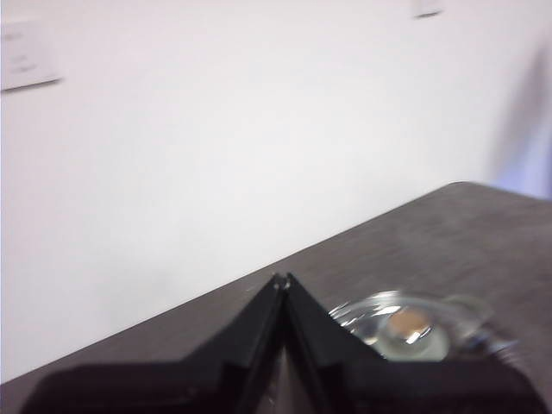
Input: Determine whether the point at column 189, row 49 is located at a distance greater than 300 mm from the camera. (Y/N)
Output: Y.
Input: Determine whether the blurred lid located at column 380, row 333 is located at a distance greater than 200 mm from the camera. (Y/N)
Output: Y.
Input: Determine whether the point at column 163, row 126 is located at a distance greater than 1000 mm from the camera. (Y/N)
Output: N.
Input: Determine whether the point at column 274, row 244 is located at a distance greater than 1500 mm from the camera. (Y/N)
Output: N.
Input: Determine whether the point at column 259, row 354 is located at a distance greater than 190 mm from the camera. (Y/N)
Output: N.
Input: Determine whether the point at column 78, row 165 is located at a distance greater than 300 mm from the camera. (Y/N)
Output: Y.
